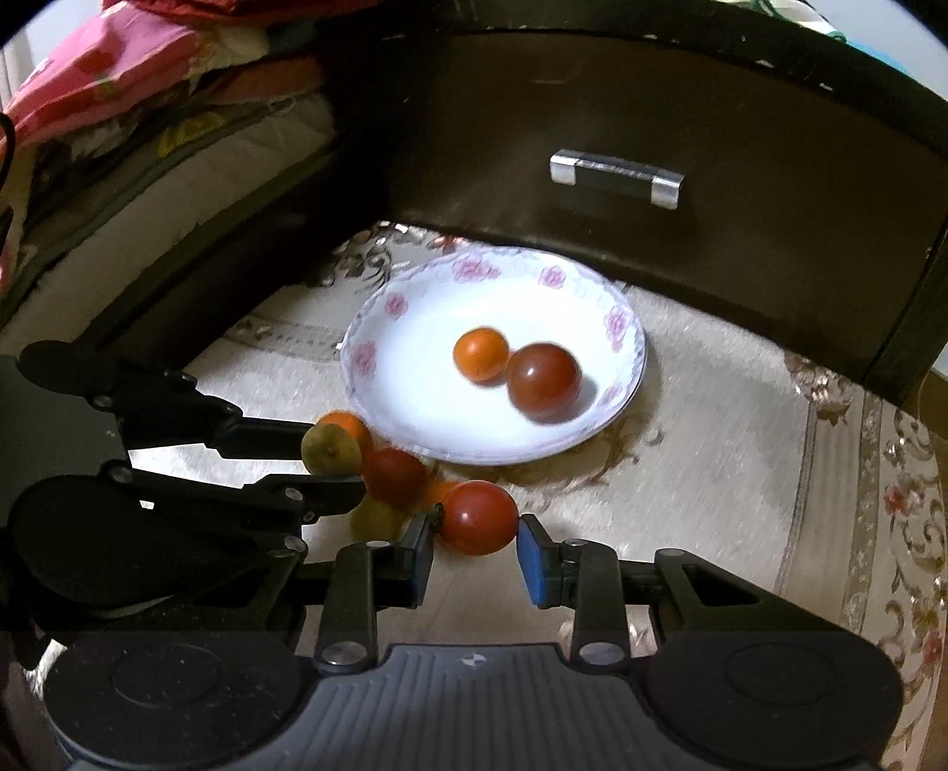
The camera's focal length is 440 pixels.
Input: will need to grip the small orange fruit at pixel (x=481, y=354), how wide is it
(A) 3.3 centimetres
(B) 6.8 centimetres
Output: A
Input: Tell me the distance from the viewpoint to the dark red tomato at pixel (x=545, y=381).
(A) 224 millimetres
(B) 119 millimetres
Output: A
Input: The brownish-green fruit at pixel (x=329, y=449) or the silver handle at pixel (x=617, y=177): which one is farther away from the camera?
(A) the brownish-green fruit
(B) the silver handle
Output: B
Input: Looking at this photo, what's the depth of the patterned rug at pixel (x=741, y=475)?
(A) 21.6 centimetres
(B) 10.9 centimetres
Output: A
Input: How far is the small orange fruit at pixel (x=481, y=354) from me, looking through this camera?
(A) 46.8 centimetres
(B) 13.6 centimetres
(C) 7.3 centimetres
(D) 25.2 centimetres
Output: D
